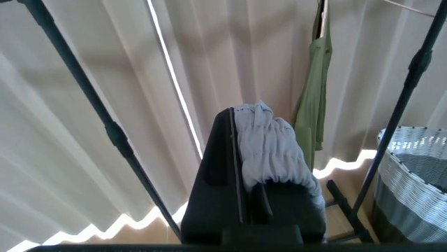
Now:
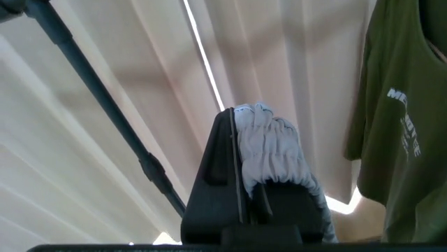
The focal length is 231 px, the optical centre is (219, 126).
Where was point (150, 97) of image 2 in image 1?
[114, 80]
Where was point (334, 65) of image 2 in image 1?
[274, 61]
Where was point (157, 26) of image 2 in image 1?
[122, 17]
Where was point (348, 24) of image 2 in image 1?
[282, 28]
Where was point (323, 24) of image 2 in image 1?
[263, 26]
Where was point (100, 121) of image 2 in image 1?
[64, 101]
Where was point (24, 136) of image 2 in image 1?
out of view
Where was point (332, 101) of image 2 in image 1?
[273, 91]
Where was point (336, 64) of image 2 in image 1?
[275, 60]
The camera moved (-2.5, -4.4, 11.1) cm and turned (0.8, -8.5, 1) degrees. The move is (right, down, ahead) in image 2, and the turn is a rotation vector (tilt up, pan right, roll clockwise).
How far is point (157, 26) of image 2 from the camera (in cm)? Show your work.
Match in image 1: (122, 17)
Lens distortion: small
Without the rotation = (122, 17) rotated by (-0.8, 8.5, -1) degrees = (159, 27)
Parallax in x = 159 - 157 = 2 px, too small to triangulate
Depth ~ 53.3 cm
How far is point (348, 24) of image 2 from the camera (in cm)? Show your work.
Match in image 1: (282, 28)
Lens distortion: small
Without the rotation = (282, 28) rotated by (-0.8, 8.5, -1) degrees = (318, 25)
Parallax in x = 318 - 348 = -30 px
Pixels from centre = 318 - 219 = 99 px
Depth = (focal length * move right - pixels from centre * move ahead) / parallax = (231 * (-2.5) - 99 * 11.1) / (-30) = (-577.5 - 1098.9) / (-30) = -1676.4 / (-30) = 55.9 cm
